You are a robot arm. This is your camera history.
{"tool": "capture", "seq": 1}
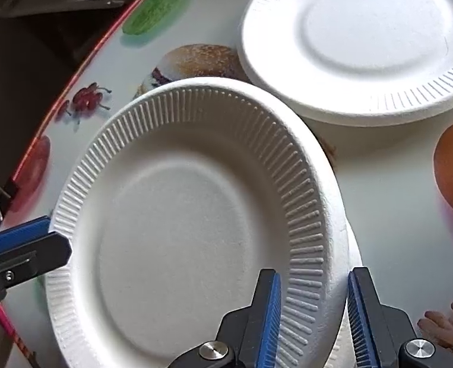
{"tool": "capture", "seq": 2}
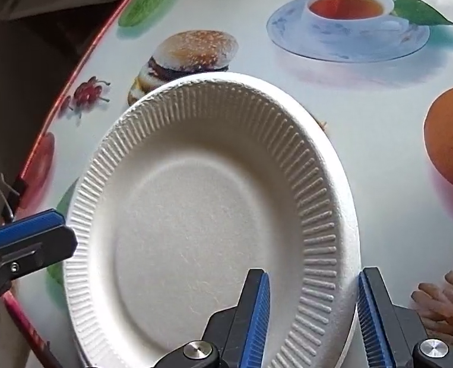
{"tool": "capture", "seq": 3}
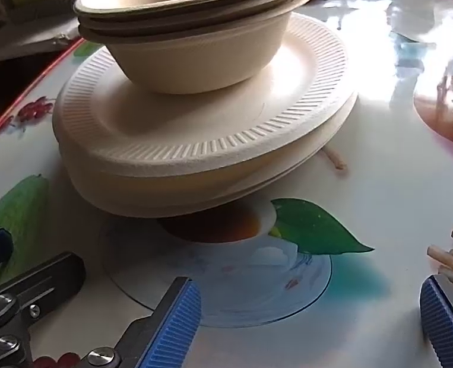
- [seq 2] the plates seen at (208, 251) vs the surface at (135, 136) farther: the surface at (135, 136)
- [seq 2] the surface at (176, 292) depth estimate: 6.6 inches
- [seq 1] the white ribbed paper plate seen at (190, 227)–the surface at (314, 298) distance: 2.8 inches
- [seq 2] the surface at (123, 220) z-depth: 7.8 inches
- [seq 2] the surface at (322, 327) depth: 4.7 inches
